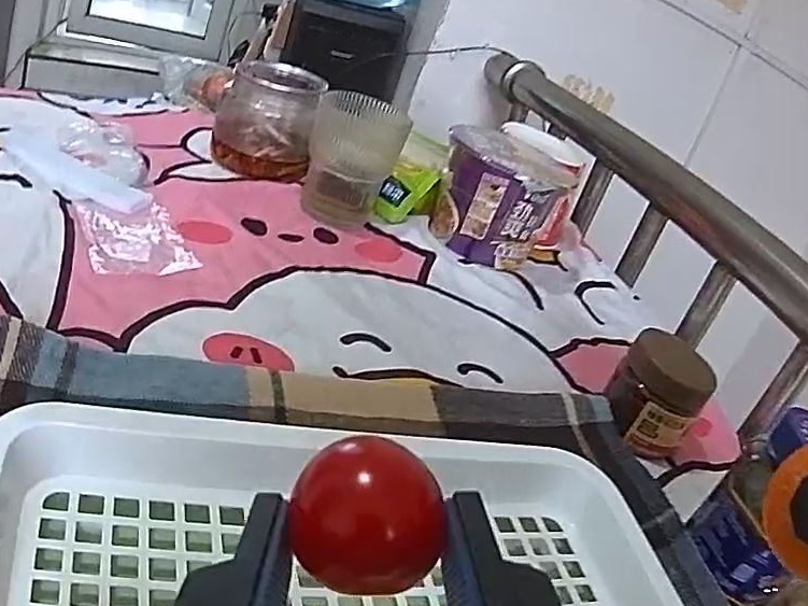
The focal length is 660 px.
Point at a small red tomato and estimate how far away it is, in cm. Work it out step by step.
Pixel: (364, 506)
Opposite edges: (366, 436), (366, 593)
Size in pixels = 593 - 436 = 157 px
True size ≈ 2.8 cm
Distance = focal length * true size / size in pixels = 660 * 2.8 / 157 = 11.8 cm
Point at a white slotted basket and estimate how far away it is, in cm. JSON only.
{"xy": [89, 511], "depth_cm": 25.9}
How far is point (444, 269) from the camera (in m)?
0.592
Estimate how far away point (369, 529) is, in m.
0.107
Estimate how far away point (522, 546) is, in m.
0.321
